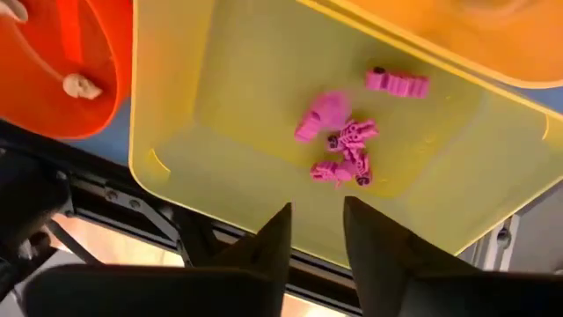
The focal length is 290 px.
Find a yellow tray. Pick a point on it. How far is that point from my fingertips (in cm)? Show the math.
Where the fingertips would meet: at (310, 211), depth ~ 11.0 cm
Yellow tray: at (237, 60), depth ~ 17.9 cm
Forward = object depth - fingertip depth = 17.9 - 11.0 = 6.9 cm
Right of the fingertips ~ -3.9 cm
Down from the fingertips ~ -8.3 cm
Total distance = sqrt(forward**2 + right**2 + down**2) = sqrt(6.9**2 + (-3.9)**2 + (-8.3)**2) = 11.5 cm
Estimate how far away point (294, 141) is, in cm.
20.7
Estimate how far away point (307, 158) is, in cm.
21.3
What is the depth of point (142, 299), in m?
0.036
